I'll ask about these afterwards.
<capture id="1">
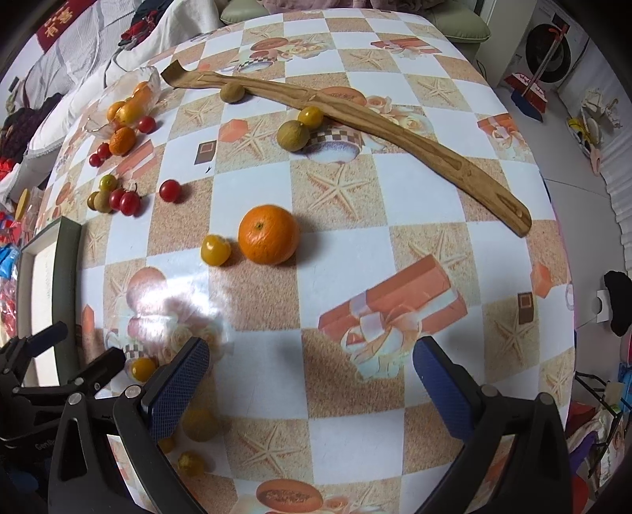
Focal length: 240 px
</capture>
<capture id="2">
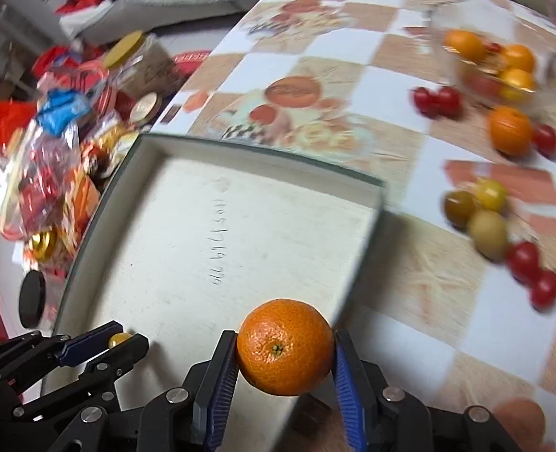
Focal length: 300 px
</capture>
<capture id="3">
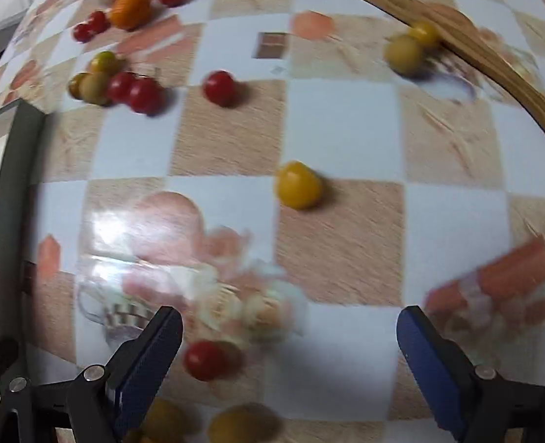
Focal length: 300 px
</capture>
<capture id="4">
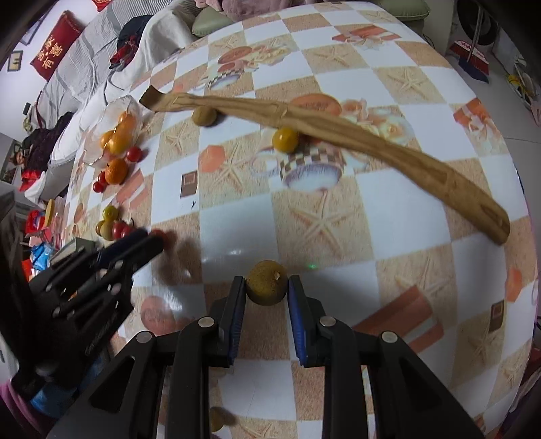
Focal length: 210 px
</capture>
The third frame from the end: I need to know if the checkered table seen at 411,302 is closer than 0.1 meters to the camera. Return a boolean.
false
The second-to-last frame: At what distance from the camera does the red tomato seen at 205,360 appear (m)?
0.130 meters
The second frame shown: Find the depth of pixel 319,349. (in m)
0.097 meters
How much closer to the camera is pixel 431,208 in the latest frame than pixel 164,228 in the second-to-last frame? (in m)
0.047 meters
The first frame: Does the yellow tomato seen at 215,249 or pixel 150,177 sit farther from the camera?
pixel 150,177
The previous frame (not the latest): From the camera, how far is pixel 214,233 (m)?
0.158 meters
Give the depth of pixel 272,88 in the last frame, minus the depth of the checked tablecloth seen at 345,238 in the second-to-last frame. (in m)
0.035 meters
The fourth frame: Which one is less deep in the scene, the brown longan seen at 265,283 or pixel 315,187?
the brown longan seen at 265,283
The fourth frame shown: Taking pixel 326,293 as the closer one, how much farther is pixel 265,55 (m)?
0.066 meters
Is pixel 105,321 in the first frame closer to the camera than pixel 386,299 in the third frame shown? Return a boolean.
false
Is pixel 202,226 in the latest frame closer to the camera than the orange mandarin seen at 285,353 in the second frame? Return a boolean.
false
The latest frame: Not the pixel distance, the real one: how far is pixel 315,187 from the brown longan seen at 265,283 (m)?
0.081 meters
